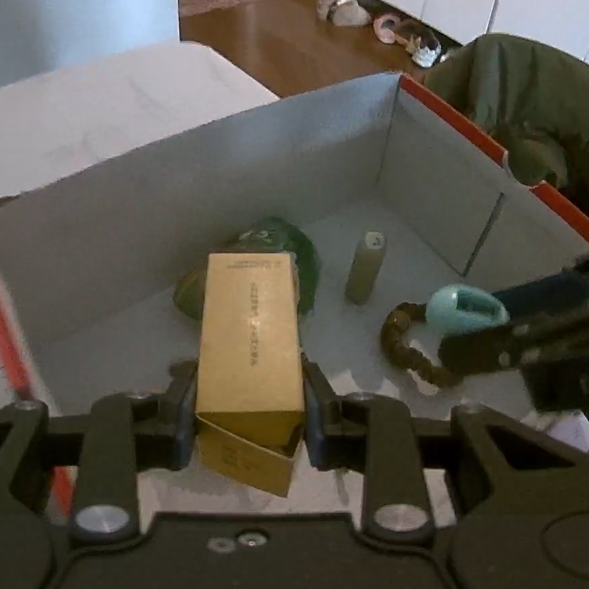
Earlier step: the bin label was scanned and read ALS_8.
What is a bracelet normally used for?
It is worn around the wrist as jewellery.
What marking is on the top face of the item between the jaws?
Small dark printed text
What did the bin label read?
ALS_8
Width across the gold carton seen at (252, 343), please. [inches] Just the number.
1.0
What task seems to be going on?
Robot gripper picking up an object
